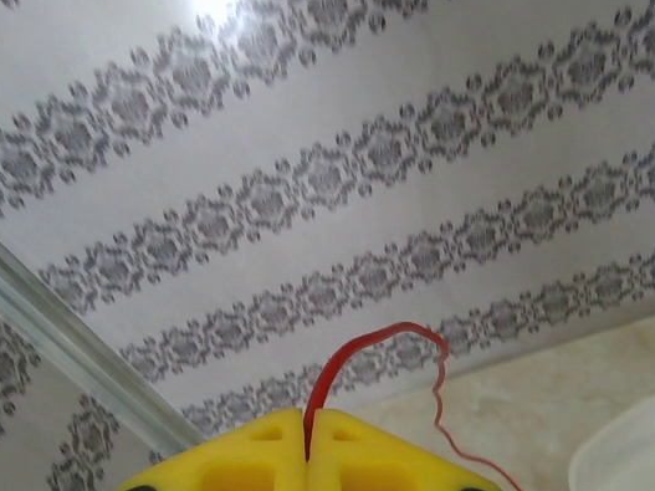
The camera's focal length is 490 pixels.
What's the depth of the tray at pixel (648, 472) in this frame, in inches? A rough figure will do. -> 19 inches.
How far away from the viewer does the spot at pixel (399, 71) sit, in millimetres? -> 410 millimetres.
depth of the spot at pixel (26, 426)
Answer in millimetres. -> 452 millimetres.
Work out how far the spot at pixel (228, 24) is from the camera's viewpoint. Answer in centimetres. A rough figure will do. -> 37 centimetres.
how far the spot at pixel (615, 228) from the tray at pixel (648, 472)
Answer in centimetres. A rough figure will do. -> 24 centimetres.
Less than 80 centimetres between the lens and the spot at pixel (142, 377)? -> Yes.
